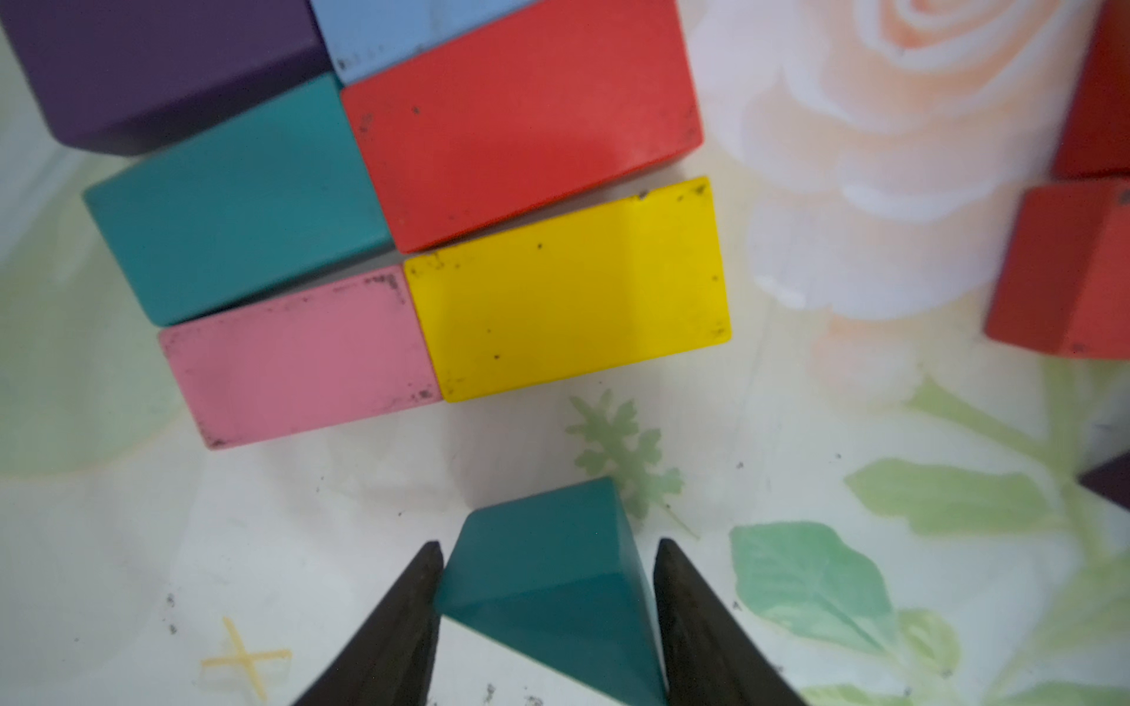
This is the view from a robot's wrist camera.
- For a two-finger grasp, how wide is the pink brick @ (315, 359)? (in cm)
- 2.8 centimeters
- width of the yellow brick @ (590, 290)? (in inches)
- 1.2 inches
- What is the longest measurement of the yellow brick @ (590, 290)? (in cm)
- 6.0 centimeters
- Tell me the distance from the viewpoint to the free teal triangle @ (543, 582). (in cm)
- 7.5 centimeters
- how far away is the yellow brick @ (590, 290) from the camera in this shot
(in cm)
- 7.7 centimeters
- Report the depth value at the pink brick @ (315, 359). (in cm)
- 8.5 centimeters
